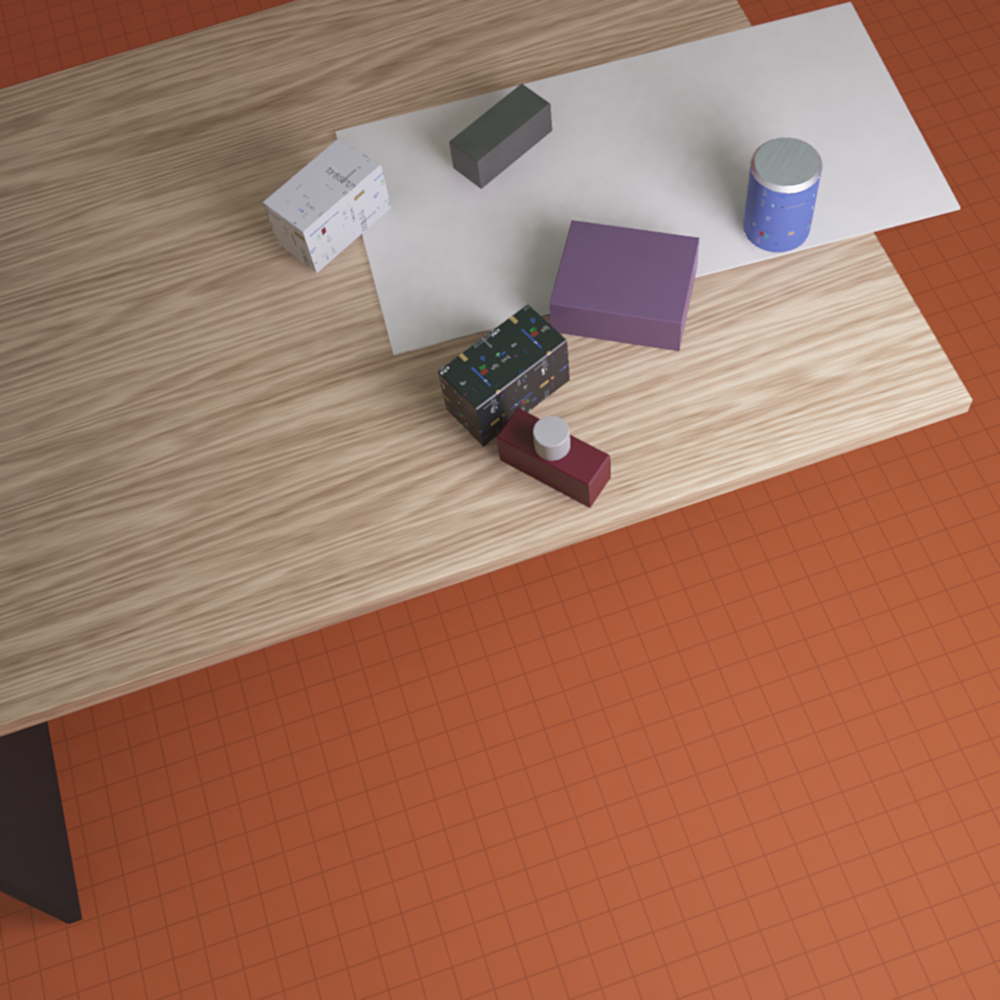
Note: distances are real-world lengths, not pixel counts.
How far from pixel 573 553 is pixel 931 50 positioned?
1.216m

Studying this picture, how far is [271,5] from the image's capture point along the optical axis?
106.48 inches

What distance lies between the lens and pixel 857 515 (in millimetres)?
2093

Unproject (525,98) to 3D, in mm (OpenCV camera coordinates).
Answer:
(30, -464, 1564)

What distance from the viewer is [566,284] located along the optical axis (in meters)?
1.431

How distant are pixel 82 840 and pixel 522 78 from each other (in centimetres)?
122.9

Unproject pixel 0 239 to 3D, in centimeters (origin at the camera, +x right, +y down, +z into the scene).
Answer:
(-59.0, -30.8, 159.6)

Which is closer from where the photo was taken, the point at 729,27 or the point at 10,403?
the point at 10,403

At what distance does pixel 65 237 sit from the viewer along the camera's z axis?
1.589 meters

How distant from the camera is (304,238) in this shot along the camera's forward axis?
1.478m

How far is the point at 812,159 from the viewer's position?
55.47 inches

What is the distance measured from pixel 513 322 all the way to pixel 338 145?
1.045 feet

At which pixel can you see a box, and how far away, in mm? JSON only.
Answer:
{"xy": [505, 374], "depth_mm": 1361}

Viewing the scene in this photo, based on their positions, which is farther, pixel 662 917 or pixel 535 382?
pixel 662 917

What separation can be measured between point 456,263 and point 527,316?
17.1 cm

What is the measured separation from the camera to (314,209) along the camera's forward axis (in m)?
1.480

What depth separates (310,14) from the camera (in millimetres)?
1724

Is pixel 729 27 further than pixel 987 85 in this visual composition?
No
